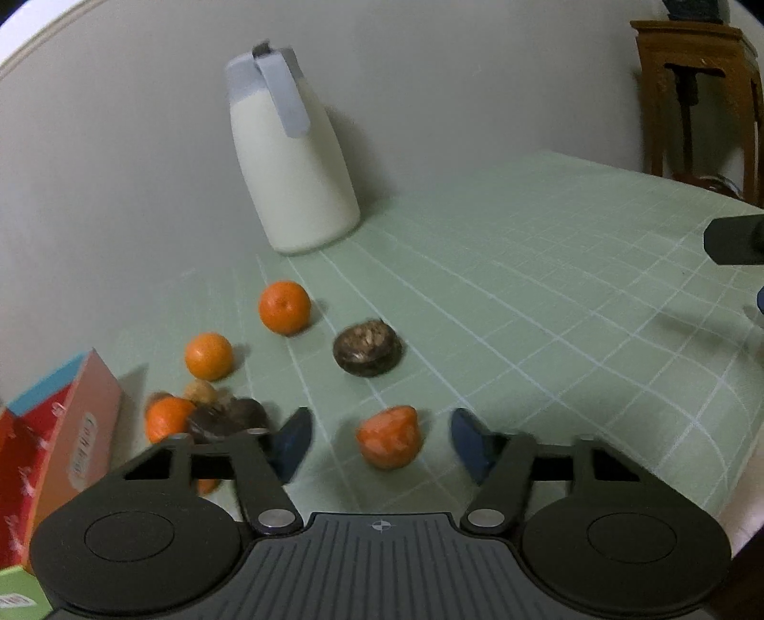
The distance of the dark fruit at column 227, row 424 from the brown fruit at column 367, row 354 is about 0.091 metres.
To fit around the brown fruit at column 367, row 354, the fingers should spread 0.042 metres.
The span of the reddish-orange fruit at column 389, row 441 from edge to edge is 0.031 metres.
Comparing the white jug with the green checked tabletop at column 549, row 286, the object at greater depth is the white jug.
